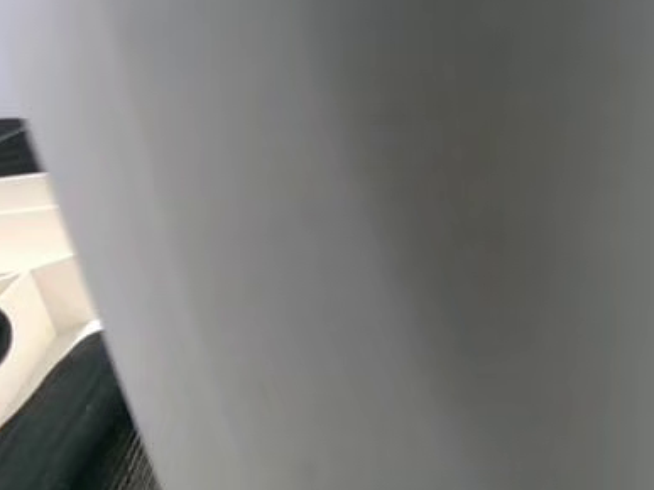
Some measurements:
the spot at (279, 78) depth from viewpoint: 4.9 centimetres
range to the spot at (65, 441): 6.2 centimetres
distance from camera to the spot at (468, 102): 4.8 centimetres
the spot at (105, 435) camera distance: 6.4 centimetres
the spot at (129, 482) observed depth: 6.6 centimetres
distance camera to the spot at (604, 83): 4.8 centimetres
